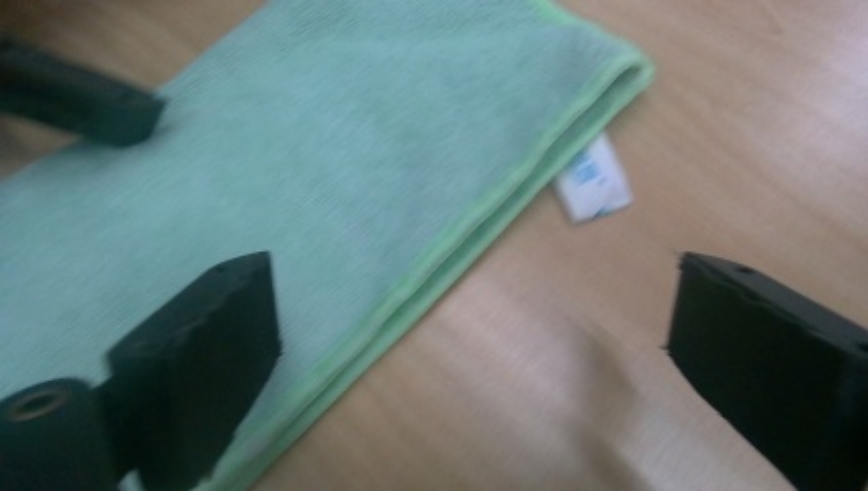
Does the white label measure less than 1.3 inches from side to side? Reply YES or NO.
YES
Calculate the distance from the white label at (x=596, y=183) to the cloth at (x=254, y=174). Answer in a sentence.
That's roughly 4.3 inches.
